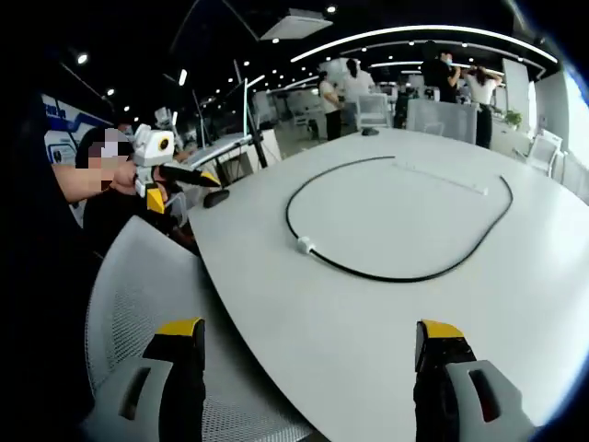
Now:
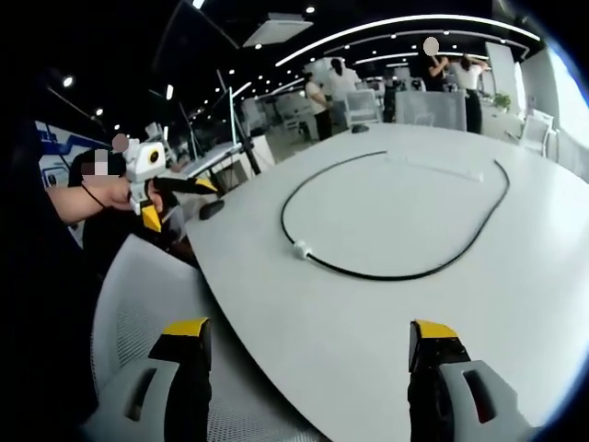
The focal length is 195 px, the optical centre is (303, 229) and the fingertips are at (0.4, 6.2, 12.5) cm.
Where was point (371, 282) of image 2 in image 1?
[373, 282]
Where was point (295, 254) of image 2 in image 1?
[298, 249]
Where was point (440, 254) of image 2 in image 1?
[441, 261]
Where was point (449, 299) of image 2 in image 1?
[449, 304]
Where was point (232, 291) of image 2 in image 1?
[232, 280]
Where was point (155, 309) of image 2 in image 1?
[154, 295]
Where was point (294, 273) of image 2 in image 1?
[297, 268]
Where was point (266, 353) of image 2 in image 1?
[264, 343]
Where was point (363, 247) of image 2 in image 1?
[365, 246]
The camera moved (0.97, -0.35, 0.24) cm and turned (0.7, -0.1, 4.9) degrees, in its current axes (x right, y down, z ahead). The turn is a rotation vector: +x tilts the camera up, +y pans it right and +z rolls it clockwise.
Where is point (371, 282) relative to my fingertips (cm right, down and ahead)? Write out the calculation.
In image 1: (373, 282)
Lens distortion: small
Without the rotation = (373, 282) rotated by (-0.7, 0.1, -4.9) degrees = (378, 278)
Shift in x = 378 − 371 = 7 px, too small to triangulate
Estimated depth ≈ 24.6 cm
Right of the camera ≈ 9.2 cm
Down from the camera ≈ 7.2 cm
Offset = (right, down, depth) − fingertips = (9.2, 7.2, 24.6) − (0.4, 6.2, 12.5) = (8.8, 1.0, 12.1) cm
Would closing now pinch that exact spot? no
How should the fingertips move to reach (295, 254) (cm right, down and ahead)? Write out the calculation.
In image 1: (298, 249)
Lens distortion: small
Without the rotation = (298, 249) rotated by (-0.7, 0.1, -4.9) degrees = (300, 252)
Shift in x = 300 − 295 = 5 px, too small to triangulate
Estimated depth ≈ 33.5 cm
Right of the camera = (x − centre x) × depth ÷ focal length = (295 − 303) × 33.5 ÷ 195 = -1.4 cm
Down from the camera = (y − centre y) × depth ÷ focal length = (254 − 229) × 33.5 ÷ 195 = 4.3 cm
Offset = (right, down, depth) − fingertips = (-1.4, 4.3, 33.5) − (0.4, 6.2, 12.5) = (-1.8, -1.9, 21.0) cm
Would closing now pinch that exact spot? no
